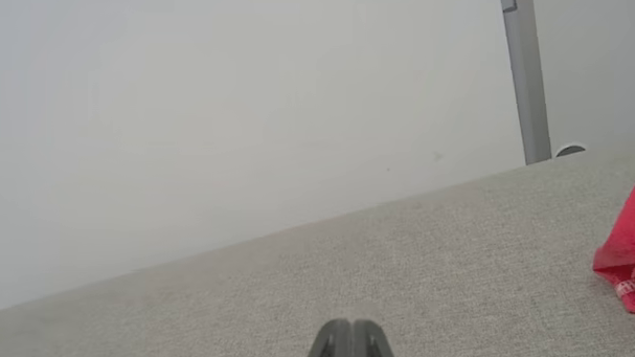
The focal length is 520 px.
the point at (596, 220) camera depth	311 millimetres
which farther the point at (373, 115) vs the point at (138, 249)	the point at (138, 249)
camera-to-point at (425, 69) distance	622 millimetres
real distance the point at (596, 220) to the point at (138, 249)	631 millimetres
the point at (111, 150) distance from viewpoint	706 millimetres
